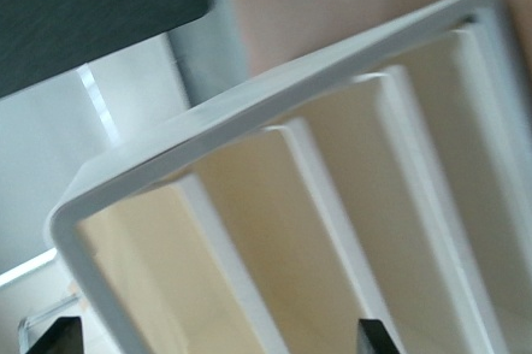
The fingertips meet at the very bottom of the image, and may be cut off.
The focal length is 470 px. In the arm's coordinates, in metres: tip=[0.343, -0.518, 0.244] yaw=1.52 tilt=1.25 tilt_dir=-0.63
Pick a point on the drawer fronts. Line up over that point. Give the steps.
Drawer fronts: pixel (342, 235)
Spot straight below the gripper: right of the picture
Error right in the picture: about -0.033 m
Error up in the picture: about -0.083 m
Picture right, in the arm's axes = (cos(yaw), sin(yaw)) = (cos(1.52), sin(1.52)) = (0.051, 0.999)
Picture up, in the arm's axes = (-sin(yaw), cos(yaw)) = (-0.999, 0.051)
Move = error right * picture right + error up * picture up = -0.033 * (0.051, 0.999) + (-0.083) * (-0.999, 0.051) = (0.081, -0.037) m
New position = tip + move = (0.343, -0.518) + (0.081, -0.037) = (0.424, -0.555) m
Length of the move = sqrt(0.081^2 + (-0.037)^2) = 0.089 m
Lined up before the move (within 0.02 m)? 0.089 >= 0.02, so no
